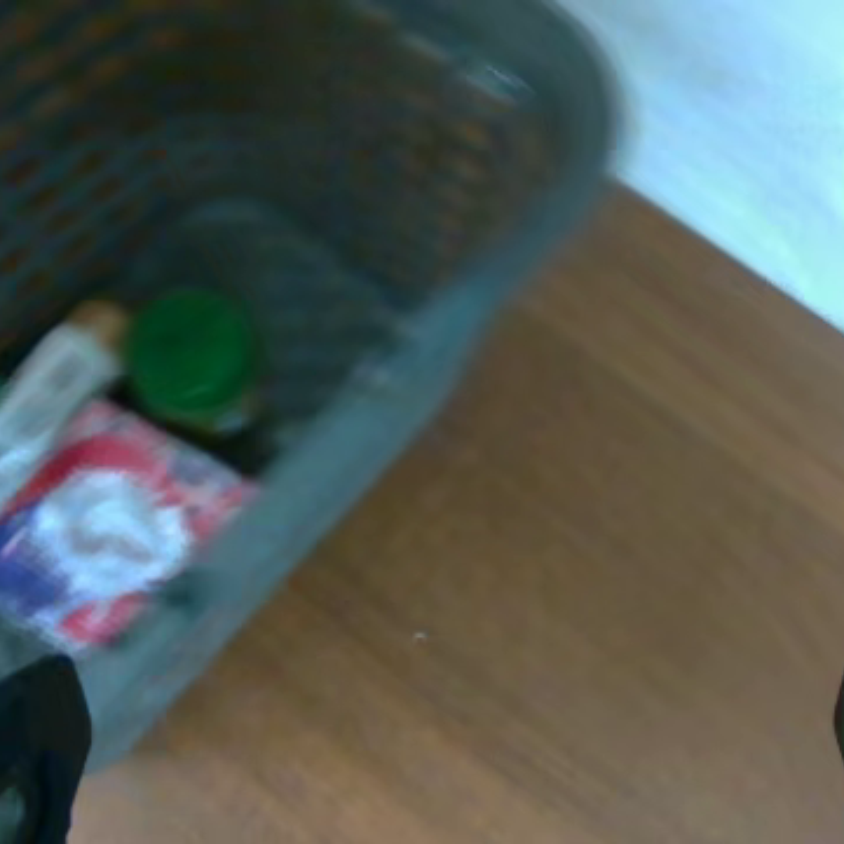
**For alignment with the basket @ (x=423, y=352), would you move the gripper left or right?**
Left

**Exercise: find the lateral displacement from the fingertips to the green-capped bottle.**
Left by 15.4 cm

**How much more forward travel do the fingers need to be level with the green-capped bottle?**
Approx. 32.5 cm

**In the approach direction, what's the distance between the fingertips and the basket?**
Approx. 16.3 cm

